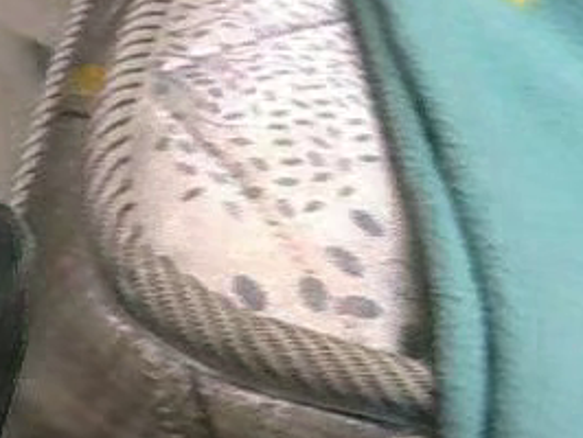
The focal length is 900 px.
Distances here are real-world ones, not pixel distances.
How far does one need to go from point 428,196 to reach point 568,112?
6.5 centimetres

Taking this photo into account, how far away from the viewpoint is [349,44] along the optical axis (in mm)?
229

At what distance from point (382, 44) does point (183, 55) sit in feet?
0.17

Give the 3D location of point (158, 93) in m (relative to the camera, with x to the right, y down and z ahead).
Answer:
(-0.031, -0.029, 0.203)

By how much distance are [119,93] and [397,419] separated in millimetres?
93

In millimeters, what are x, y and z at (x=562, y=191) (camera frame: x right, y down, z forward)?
(63, -7, 209)

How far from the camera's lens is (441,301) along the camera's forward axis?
0.17 metres

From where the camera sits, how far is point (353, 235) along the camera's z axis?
0.610ft

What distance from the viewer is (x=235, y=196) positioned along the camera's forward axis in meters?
0.19

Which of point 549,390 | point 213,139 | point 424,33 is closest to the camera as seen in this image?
point 549,390

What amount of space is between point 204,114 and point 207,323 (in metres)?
0.06

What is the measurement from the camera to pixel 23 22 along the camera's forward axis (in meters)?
0.83

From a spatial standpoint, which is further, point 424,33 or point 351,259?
point 424,33

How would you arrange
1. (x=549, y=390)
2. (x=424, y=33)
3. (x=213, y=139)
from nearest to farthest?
1. (x=549, y=390)
2. (x=213, y=139)
3. (x=424, y=33)

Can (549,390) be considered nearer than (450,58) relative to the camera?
Yes

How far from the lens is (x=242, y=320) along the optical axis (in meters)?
0.17

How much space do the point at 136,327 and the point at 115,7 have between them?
4.34 inches

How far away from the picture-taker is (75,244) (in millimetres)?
180

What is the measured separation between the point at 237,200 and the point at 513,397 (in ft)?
0.22

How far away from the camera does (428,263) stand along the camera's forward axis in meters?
0.18

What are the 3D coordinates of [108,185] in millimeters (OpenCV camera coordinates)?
(-38, -7, 182)

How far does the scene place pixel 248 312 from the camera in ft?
0.55

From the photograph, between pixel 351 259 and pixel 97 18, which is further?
pixel 97 18
